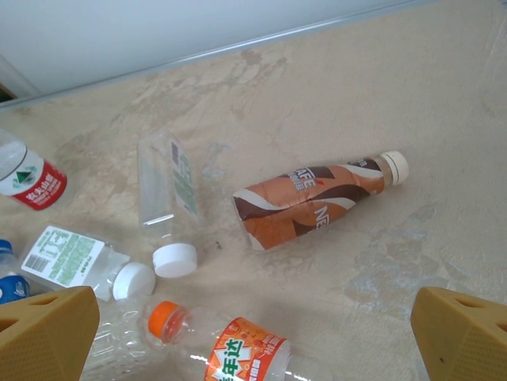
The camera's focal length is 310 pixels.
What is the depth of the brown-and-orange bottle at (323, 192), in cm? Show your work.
Physical span ~ 16.0 cm
Endpoints: (243, 223), (405, 161)
Span in the image = sqrt((405 - 243)**2 + (223 - 161)**2) = 173 px
Distance from the camera = focal length * physical span / span in the image = 310 * 16.0 / 173 = 28.7 cm
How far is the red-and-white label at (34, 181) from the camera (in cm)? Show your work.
Physical span ~ 5.6 cm
Endpoints: (21, 202), (48, 162)
Span in the image = sqrt((48 - 21)**2 + (202 - 162)**2) = 48 px
Distance from the camera = focal length * physical span / span in the image = 310 * 5.6 / 48 = 36.2 cm
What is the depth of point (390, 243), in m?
0.281
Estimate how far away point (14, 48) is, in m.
0.623
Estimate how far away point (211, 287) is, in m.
0.307
